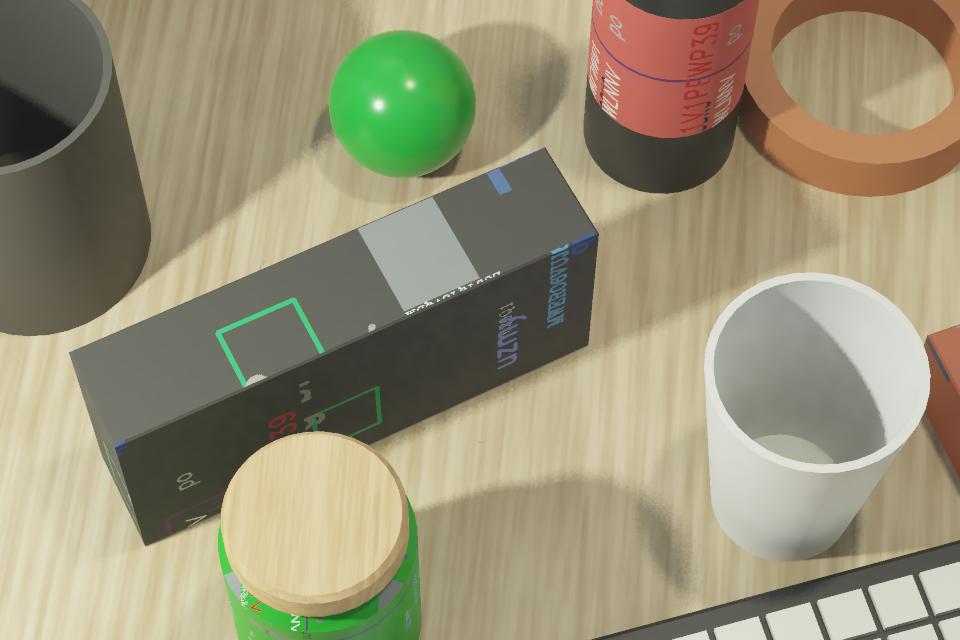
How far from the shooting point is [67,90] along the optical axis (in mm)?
882

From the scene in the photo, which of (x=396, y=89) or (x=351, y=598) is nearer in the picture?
(x=351, y=598)

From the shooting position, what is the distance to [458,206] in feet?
2.676

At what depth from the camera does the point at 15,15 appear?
2.771ft

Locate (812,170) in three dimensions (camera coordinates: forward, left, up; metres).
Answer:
(0.910, -0.129, 0.058)

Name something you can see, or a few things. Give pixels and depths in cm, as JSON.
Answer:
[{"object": "jar", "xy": [320, 544], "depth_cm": 74.0}, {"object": "box", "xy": [343, 339], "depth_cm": 79.0}]

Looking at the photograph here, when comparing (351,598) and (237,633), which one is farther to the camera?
(237,633)

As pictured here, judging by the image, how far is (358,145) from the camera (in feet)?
2.908

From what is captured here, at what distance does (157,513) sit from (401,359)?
10.2 centimetres

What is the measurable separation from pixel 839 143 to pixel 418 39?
166 mm

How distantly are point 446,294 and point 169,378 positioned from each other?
0.098 m

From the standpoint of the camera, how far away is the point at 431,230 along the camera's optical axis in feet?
2.661

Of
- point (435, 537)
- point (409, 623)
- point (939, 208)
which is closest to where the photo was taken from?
point (409, 623)

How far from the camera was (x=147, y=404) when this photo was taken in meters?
0.778

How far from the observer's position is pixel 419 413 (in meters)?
0.862

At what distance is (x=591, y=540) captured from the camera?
0.846 meters

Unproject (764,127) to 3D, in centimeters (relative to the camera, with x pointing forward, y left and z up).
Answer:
(91.2, -11.1, 7.5)

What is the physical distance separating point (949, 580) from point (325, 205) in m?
0.278
